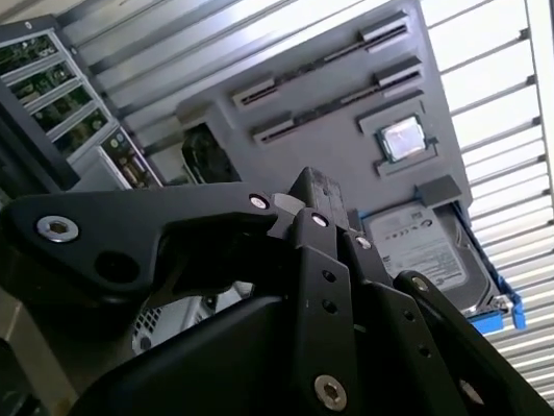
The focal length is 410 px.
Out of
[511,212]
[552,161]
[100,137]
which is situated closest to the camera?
[100,137]

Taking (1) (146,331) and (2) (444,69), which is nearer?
(1) (146,331)

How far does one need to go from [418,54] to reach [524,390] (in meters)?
0.291

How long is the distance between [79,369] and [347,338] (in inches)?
1.77

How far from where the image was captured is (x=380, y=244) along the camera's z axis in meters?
0.358

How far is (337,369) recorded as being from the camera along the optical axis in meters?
0.068

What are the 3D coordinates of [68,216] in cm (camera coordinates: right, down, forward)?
(-3.7, 0.1, 7.4)

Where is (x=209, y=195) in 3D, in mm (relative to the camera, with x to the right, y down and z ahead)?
(-17, -3, 103)

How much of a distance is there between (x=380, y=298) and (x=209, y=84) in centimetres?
29.4

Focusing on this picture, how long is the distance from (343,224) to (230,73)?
0.821 feet

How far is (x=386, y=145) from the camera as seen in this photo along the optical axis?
13.85 inches

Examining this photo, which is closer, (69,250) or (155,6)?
(69,250)

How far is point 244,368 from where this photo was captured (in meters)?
0.069

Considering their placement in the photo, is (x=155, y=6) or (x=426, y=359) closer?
(x=426, y=359)

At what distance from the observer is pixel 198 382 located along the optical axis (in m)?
0.063

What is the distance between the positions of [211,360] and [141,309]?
0.049ft

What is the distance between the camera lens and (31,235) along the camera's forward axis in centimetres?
6.7

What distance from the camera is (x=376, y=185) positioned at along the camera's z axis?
38.3 centimetres

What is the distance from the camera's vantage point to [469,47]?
1.058 ft

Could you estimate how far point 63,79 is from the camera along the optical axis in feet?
1.019

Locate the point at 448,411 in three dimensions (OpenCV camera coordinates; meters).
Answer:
(0.029, 0.034, 0.067)

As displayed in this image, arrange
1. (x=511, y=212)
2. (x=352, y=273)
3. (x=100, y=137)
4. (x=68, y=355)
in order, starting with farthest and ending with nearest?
1. (x=511, y=212)
2. (x=100, y=137)
3. (x=352, y=273)
4. (x=68, y=355)

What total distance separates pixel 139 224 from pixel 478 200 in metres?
0.389
